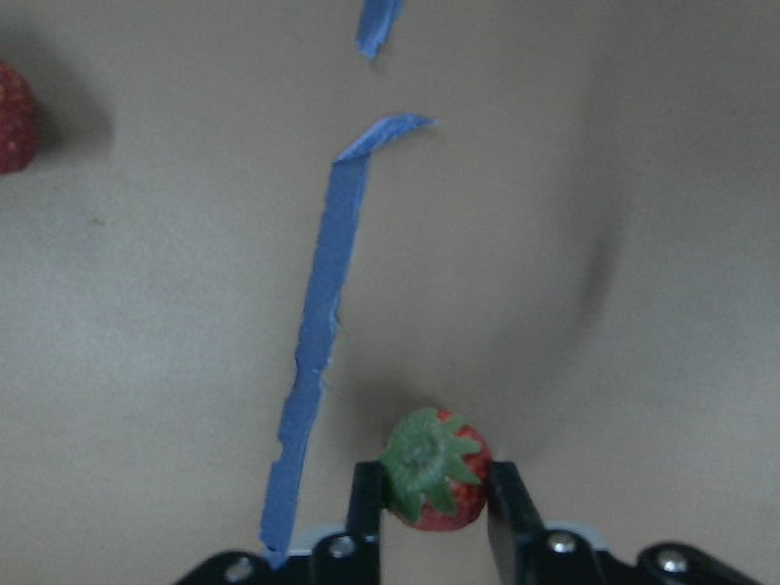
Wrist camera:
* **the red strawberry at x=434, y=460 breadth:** 2.8 centimetres
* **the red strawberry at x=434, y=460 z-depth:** 14.4 centimetres
